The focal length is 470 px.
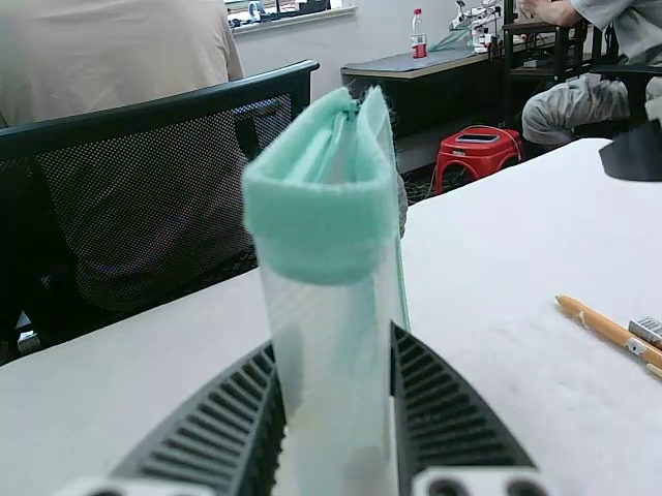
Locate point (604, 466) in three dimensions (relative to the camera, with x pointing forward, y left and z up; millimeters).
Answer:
(263, -153, -125)

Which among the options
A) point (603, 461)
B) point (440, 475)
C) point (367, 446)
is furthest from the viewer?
point (603, 461)

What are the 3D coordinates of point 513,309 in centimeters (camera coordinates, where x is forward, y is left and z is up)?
(39.5, -15.2, -5.4)

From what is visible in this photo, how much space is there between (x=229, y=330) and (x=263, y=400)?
12.64 inches

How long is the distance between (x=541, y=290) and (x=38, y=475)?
0.41 meters

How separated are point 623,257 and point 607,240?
0.03 m

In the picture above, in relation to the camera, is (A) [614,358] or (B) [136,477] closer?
(B) [136,477]

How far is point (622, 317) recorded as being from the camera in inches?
14.36

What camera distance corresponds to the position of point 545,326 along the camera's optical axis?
1.216ft

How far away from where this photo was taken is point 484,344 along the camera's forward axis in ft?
1.20

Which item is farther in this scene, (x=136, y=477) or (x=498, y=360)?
(x=498, y=360)

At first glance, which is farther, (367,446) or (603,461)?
(603,461)

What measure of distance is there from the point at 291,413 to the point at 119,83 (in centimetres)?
71.8

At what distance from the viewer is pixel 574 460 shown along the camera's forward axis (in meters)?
0.27

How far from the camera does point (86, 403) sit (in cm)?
37.2

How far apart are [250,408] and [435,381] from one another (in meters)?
0.04

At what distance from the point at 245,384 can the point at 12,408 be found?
39.6 centimetres

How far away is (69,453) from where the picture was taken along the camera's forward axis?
0.33 metres

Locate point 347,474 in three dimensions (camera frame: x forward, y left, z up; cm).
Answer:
(12.3, -0.3, -6.0)

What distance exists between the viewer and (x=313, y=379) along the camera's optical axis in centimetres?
10.5

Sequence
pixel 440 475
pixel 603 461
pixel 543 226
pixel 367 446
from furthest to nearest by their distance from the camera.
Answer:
1. pixel 543 226
2. pixel 603 461
3. pixel 367 446
4. pixel 440 475

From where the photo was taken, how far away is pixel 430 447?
0.278 feet

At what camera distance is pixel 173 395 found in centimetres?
35.3
